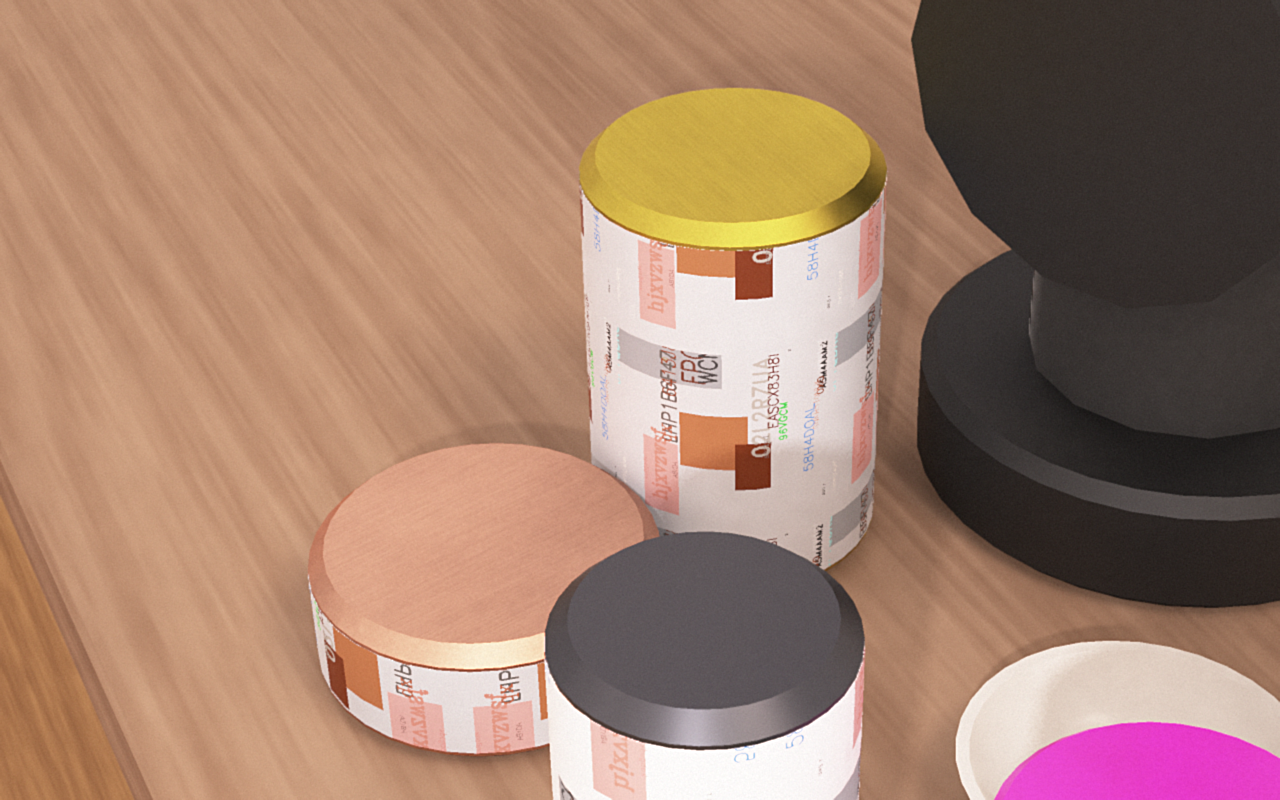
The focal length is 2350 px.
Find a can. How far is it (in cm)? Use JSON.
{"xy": [737, 315], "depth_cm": 54.5}
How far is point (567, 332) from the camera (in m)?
0.699
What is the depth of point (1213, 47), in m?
0.505
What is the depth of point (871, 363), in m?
0.579
